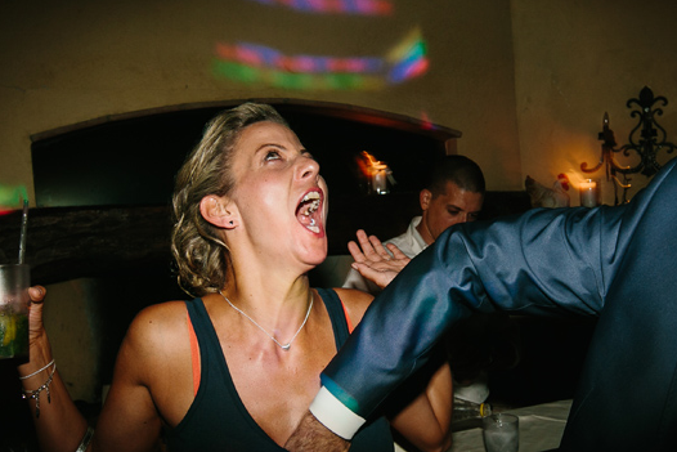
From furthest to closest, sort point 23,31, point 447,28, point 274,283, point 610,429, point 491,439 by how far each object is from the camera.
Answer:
1. point 447,28
2. point 23,31
3. point 491,439
4. point 274,283
5. point 610,429

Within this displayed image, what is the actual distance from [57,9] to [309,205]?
332 centimetres

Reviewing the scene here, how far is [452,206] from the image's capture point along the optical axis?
3.78 meters

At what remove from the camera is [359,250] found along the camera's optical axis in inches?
77.6

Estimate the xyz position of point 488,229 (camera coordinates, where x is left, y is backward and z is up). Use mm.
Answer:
(-385, -1455, -10)

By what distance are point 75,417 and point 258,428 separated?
0.57 metres

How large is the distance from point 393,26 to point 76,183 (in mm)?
2746

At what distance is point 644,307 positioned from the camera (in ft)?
3.77

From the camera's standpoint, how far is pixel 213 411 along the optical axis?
62.1 inches

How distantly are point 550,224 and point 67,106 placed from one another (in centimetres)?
377

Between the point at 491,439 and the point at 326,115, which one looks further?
the point at 326,115

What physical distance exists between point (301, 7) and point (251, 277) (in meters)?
3.51

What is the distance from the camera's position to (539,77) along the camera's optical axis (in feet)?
17.4

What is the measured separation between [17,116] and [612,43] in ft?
16.7

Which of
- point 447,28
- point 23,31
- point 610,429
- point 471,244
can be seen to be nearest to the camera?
point 610,429

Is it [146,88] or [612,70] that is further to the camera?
[612,70]

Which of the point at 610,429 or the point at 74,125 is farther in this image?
the point at 74,125

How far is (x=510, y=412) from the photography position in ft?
8.76

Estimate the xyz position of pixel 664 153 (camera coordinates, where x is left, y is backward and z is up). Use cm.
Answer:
(-330, -556, 73)

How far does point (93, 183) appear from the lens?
173 inches

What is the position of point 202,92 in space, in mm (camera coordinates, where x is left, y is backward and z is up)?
(983, -4489, 987)

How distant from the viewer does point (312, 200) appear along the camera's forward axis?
1828 millimetres

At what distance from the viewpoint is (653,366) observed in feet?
3.65
